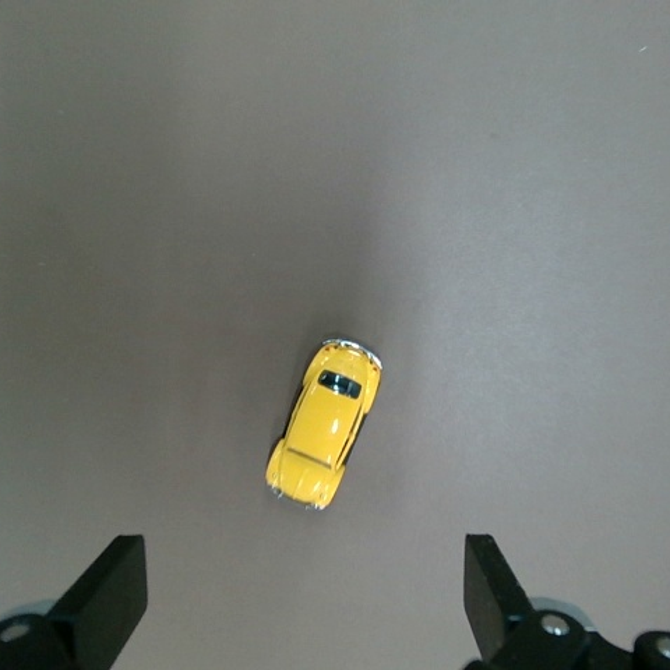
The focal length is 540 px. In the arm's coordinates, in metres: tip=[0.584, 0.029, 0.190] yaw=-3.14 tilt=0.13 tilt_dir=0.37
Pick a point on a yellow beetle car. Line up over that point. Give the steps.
Yellow beetle car: pixel (341, 383)
Where the gripper would land: (355, 409)
Offset right in the image: about -0.008 m
Offset up in the image: about 0.015 m
Image right, in the arm's axes = (cos(yaw), sin(yaw)) = (cos(-3.14), sin(-3.14)) = (-1.000, -0.002)
Image up, in the arm's axes = (-sin(yaw), cos(yaw)) = (0.002, -1.000)
Move = offset right * image right + offset up * image up = -0.008 * (-1.000, -0.002) + 0.015 * (0.002, -1.000) = (0.008, -0.015) m
New position = tip + move = (0.584, 0.029) + (0.008, -0.015) = (0.592, 0.014) m
Distance to move = sqrt(0.008^2 + (-0.015)^2) = 0.017 m
Lined up to begin with (within 0.02 m)? 0.017 < 0.02, so yes
